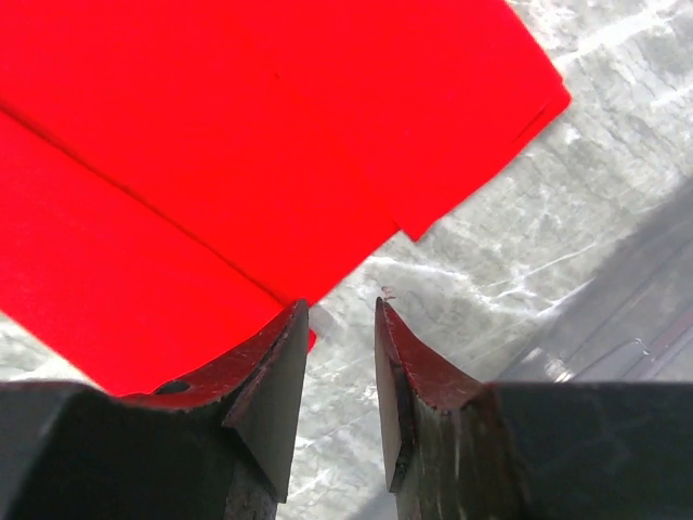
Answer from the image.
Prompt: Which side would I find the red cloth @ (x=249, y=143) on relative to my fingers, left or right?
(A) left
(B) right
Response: (A) left

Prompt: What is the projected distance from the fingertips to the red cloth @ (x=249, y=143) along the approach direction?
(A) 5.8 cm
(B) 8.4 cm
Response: (B) 8.4 cm

